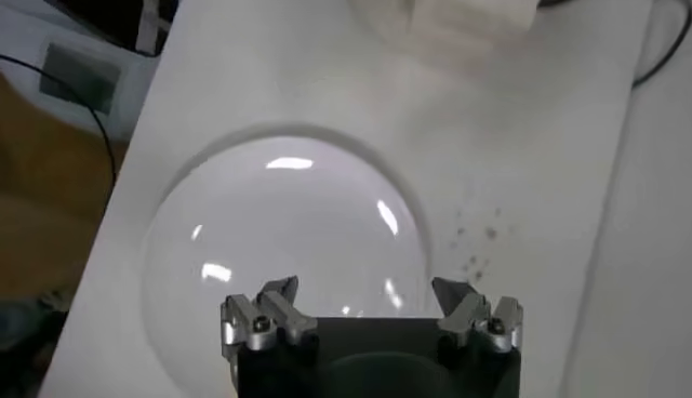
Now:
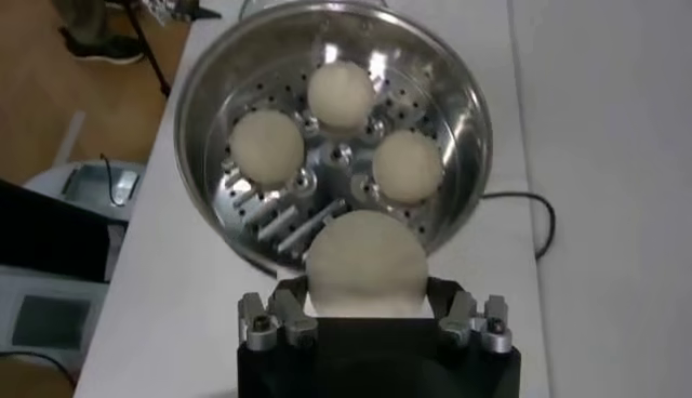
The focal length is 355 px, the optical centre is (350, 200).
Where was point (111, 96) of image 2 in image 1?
out of view
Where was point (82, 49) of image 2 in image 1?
out of view
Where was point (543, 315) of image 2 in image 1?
[619, 143]
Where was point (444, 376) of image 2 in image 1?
on the gripper
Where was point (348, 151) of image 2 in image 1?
out of view
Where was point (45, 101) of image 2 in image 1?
out of view
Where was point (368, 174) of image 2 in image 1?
out of view
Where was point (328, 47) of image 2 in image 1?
out of view
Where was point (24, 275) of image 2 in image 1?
[49, 20]
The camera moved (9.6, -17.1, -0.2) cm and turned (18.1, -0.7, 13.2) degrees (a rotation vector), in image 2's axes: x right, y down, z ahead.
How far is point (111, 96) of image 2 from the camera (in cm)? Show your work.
Match in image 1: out of view, so can't triangulate
Depth ≈ 142.4 cm
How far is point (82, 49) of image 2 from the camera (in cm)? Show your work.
Match in image 1: out of view, so can't triangulate
Depth ≈ 144.2 cm
